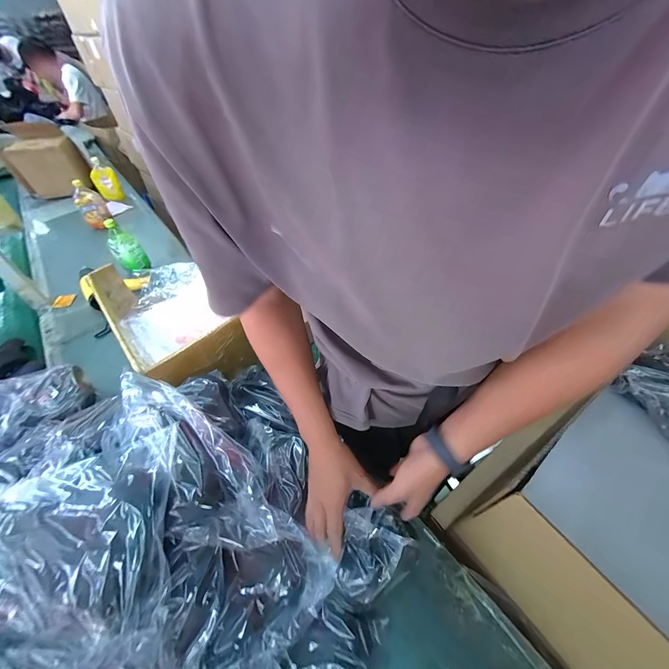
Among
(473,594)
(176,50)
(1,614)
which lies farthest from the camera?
(473,594)

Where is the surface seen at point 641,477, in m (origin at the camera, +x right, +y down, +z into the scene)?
(0.638, 0.298, 0.605)

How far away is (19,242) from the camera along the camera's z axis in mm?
1332

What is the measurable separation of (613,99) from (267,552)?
24.29 inches

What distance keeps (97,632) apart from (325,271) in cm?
46.2

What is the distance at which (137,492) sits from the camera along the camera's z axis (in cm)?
41.8

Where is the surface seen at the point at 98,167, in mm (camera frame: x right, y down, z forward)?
(-1250, -884, 1541)

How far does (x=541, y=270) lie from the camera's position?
0.716ft

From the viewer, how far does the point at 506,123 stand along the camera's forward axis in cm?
15.1

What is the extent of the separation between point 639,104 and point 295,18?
6.83 inches

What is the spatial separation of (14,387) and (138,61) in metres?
0.841

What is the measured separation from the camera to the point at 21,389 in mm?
664

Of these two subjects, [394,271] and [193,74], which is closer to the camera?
[193,74]

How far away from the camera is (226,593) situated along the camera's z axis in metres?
0.415

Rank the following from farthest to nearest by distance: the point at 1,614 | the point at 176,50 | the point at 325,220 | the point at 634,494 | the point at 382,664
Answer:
the point at 634,494
the point at 382,664
the point at 1,614
the point at 325,220
the point at 176,50

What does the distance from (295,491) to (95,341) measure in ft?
2.806

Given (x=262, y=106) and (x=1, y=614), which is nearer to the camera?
(x=262, y=106)

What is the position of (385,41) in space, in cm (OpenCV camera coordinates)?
(2.4, -13.6, 13.5)

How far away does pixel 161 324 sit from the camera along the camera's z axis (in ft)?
2.887

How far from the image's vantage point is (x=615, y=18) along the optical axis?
0.395ft

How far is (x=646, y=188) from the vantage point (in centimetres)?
17.7

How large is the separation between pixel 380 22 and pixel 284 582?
1.985ft

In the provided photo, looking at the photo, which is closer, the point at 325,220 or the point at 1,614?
the point at 325,220
